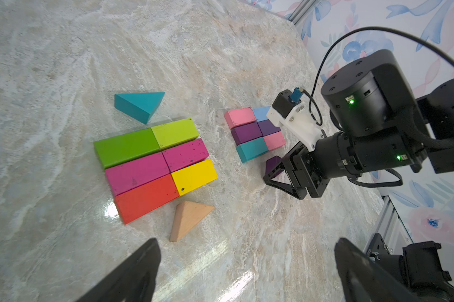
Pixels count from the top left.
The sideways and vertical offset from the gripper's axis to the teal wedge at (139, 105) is 5 in to the left and 1 in up.
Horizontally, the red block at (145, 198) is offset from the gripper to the left.
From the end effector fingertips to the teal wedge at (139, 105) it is 8 in.
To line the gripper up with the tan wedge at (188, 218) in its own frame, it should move 3 in to the left and 3 in down.
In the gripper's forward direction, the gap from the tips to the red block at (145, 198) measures 4 in.
